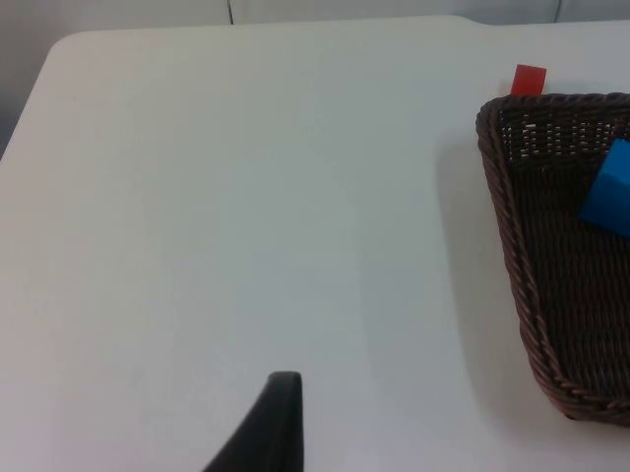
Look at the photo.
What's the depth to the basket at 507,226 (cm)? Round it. approximately 43 centimeters
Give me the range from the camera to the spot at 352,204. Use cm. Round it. approximately 54 centimeters
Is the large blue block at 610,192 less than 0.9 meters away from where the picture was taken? yes
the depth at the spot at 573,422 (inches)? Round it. approximately 16 inches
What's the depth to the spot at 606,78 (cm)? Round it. approximately 65 centimeters
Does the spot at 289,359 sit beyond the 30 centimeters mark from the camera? yes
